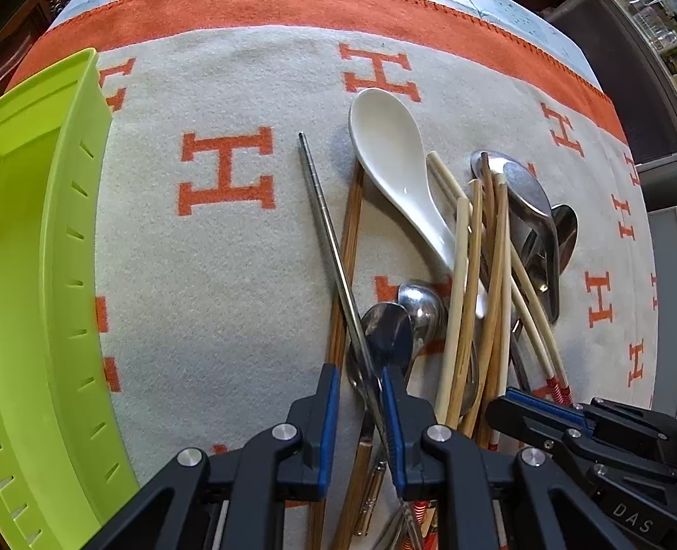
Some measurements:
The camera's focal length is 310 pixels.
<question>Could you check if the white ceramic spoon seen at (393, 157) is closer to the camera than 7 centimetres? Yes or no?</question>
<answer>No</answer>
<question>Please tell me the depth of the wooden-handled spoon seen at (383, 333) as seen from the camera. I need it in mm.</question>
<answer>130 millimetres from the camera.</answer>
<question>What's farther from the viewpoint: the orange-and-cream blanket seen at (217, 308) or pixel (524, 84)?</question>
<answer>Probably pixel (524, 84).</answer>
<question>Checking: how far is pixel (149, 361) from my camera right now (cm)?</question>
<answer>11.7 centimetres from the camera.</answer>
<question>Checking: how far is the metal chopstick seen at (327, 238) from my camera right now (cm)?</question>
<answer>Approximately 13.9 centimetres.</answer>
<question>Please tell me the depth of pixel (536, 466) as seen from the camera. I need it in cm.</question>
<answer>Maybe 5.5 centimetres.</answer>
